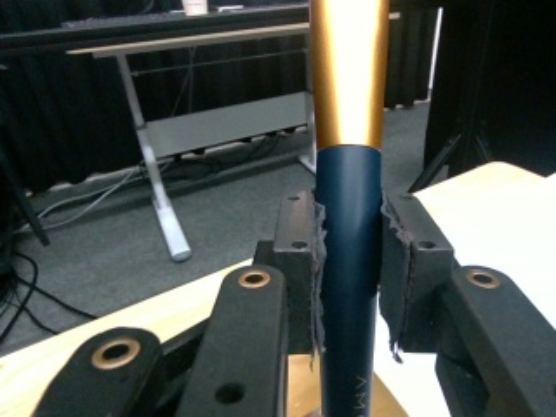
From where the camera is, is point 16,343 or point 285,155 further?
point 285,155

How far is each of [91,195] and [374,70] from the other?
2.01m

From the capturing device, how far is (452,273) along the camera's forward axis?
69 mm

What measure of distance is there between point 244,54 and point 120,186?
2.898 feet

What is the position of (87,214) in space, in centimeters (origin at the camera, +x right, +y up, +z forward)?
(-83.4, -2.7, 173.9)

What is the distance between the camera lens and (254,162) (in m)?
2.04

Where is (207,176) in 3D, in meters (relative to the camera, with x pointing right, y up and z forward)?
(-0.351, 0.163, 1.949)

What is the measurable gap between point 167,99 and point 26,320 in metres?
1.05

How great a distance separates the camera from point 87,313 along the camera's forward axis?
1.24 m

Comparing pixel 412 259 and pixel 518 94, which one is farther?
pixel 518 94

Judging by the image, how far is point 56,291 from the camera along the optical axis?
1346 mm

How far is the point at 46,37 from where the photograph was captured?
2.623ft

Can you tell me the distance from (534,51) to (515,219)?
0.94 meters

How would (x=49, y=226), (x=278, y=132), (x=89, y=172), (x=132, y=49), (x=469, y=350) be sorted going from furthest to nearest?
1. (x=278, y=132)
2. (x=89, y=172)
3. (x=49, y=226)
4. (x=132, y=49)
5. (x=469, y=350)

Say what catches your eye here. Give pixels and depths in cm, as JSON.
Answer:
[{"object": "dark blue handle", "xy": [348, 261], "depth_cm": 9.1}]

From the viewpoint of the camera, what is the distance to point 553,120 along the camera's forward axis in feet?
3.50

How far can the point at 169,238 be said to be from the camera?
4.792 feet

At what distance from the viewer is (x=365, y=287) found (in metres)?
0.09
